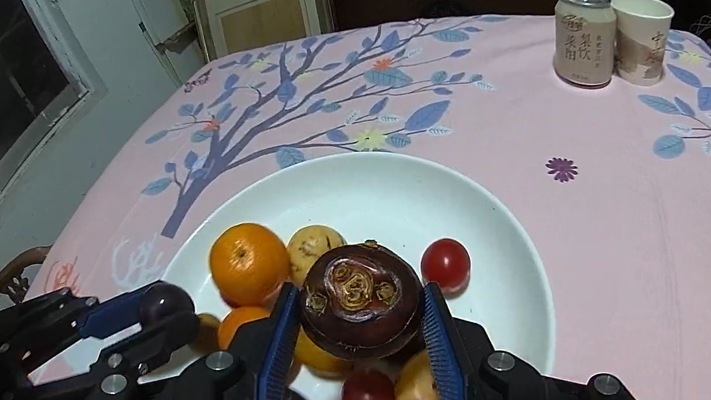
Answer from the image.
<question>Determine the distance from the orange fruit near 249,262 to the red tomato near 447,262.</question>
<answer>around 107 mm</answer>
<question>Identify the one closer to the camera: the red tomato near 447,262 or the dark wrinkled fruit near 361,310.</question>
<answer>the dark wrinkled fruit</answer>
<question>Estimate the camera's range to the orange fruit near 249,262.</question>
<answer>around 187 mm</answer>
<question>In the real world, how wide is the dark wrinkled fruit near 361,310?</question>
<answer>around 37 mm</answer>
<question>Camera-to-plate range?</question>
<answer>around 253 mm</answer>
